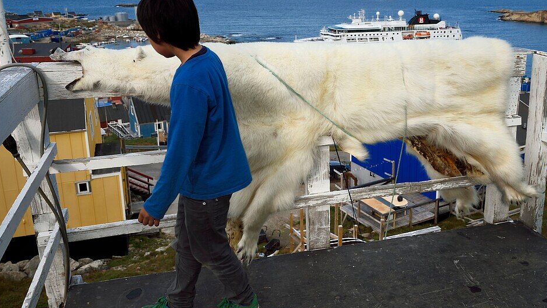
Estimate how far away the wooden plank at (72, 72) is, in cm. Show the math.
Edges: (48, 99), (120, 96)
Physical span ≈ 33.8 cm
Span in the image = √((120 - 48)² + (99 - 96)²) = 72 px
Focal length ≈ 470 px
Distance from the camera = focal length × physical span / span in the image = 470 × 33.8 / 72 = 220.6 cm
